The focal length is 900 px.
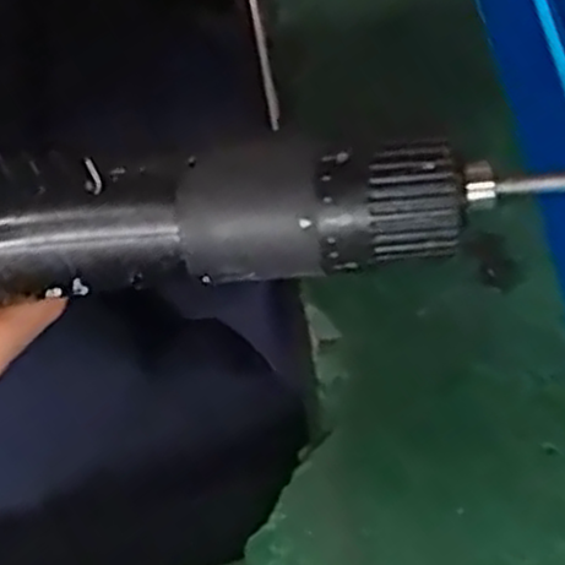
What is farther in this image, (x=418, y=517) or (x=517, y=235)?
(x=517, y=235)

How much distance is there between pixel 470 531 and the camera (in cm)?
19.9

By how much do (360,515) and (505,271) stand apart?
71mm

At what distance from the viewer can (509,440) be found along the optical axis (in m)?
0.211

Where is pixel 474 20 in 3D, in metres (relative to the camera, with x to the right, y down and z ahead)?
(0.055, -0.075, 0.258)

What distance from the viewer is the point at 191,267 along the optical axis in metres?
0.204

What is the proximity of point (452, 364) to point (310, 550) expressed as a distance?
0.055 metres

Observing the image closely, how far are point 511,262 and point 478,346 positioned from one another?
0.024 metres

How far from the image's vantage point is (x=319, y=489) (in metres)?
0.205

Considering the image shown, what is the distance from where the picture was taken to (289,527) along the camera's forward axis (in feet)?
0.665

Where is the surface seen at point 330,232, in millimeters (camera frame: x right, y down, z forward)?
(10, -11, 196)

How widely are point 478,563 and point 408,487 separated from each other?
2.0 cm

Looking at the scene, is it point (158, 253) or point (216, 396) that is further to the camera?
point (216, 396)

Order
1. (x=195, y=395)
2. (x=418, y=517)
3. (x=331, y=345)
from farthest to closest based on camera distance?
(x=195, y=395), (x=331, y=345), (x=418, y=517)

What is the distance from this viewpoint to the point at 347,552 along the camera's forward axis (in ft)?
0.648

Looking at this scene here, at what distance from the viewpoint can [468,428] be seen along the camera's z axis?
0.694 feet

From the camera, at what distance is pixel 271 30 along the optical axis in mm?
257

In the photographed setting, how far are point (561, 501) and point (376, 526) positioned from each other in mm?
41

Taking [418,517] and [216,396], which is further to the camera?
[216,396]

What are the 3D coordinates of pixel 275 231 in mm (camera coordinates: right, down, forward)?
(-2, -11, 196)

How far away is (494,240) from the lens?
232 mm

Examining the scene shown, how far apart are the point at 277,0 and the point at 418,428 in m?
0.131

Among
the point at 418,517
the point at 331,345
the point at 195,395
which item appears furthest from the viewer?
the point at 195,395
